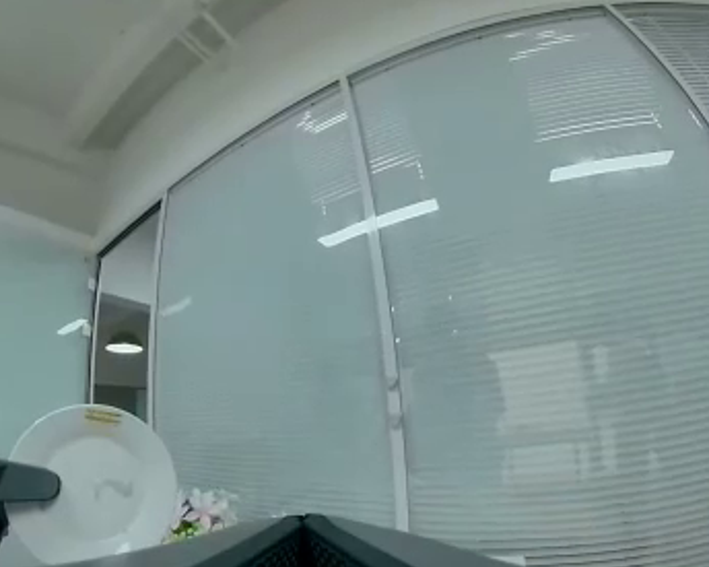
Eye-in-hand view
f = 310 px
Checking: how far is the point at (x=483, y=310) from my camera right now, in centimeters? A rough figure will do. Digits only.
77
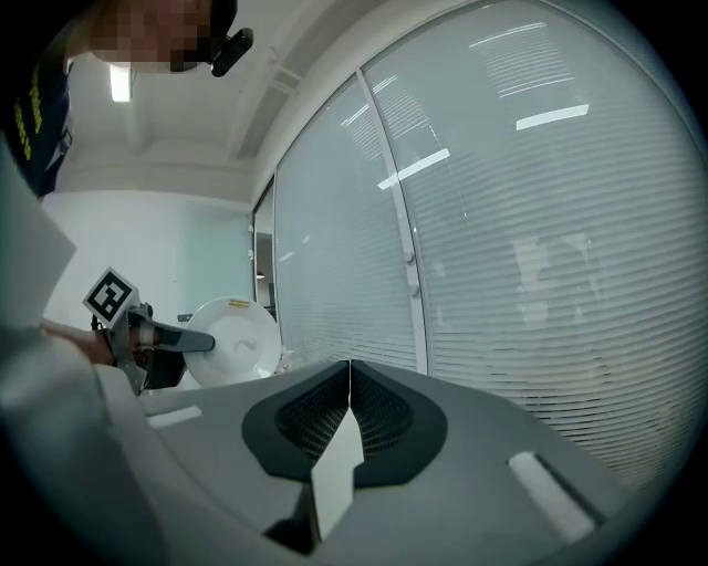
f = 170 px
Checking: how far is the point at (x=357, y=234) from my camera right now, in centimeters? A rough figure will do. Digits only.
64
